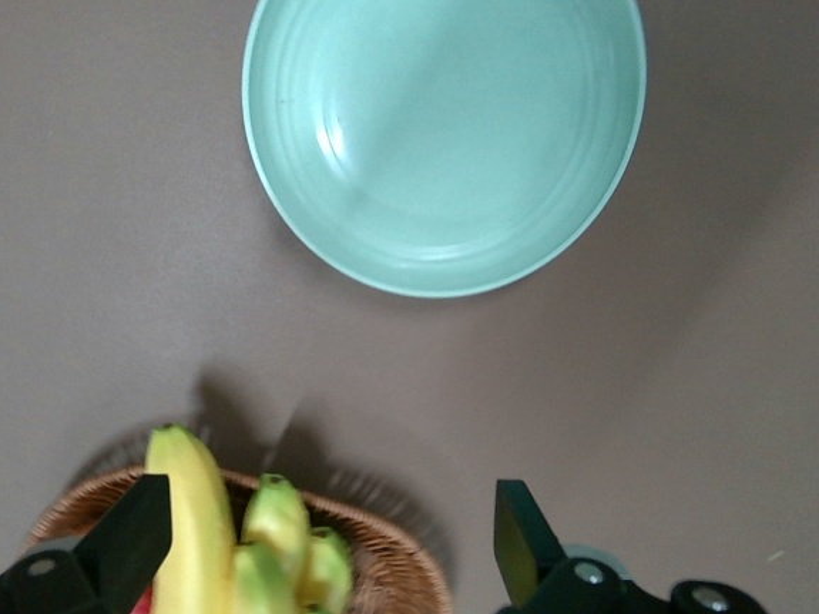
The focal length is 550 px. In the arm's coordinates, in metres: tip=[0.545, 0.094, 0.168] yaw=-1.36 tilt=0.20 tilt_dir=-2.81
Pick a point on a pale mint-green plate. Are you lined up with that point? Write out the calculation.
Pale mint-green plate: pixel (443, 103)
Going straight down, the gripper lands at: (343, 324)
Gap right in the image ≈ 0.057 m
Gap up in the image ≈ 0.125 m
Image right, in the arm's axes = (cos(yaw), sin(yaw)) = (cos(-1.36), sin(-1.36)) = (0.209, -0.978)
Image up, in the arm's axes = (-sin(yaw), cos(yaw)) = (0.978, 0.209)
Move = gap right × image right + gap up × image up = 0.057 × (0.209, -0.978) + 0.125 × (0.978, 0.209) = (0.134, -0.030) m
Goal = tip + move = (0.545, 0.094) + (0.134, -0.030) = (0.679, 0.064) m
Distance to move = √(0.134² + (-0.030)²) = 0.137 m
Lined up (within 0.02 m)? 0.137 ≥ 0.02, so no
